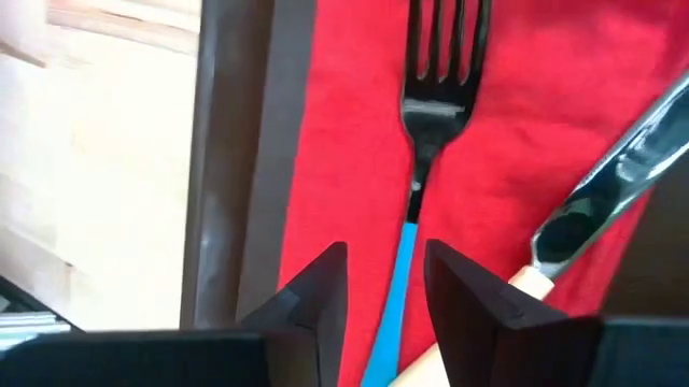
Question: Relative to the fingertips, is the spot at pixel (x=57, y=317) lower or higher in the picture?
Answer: The spot at pixel (x=57, y=317) is lower in the picture.

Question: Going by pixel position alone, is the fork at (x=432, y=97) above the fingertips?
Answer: Yes.

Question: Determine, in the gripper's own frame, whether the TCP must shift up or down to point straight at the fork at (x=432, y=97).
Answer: You'd move up.

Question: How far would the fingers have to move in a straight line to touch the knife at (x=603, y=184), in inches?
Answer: approx 2.9 inches

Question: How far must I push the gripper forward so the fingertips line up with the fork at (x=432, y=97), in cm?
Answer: About 3.1 centimetres.

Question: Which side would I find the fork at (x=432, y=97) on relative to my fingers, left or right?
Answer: That's right.

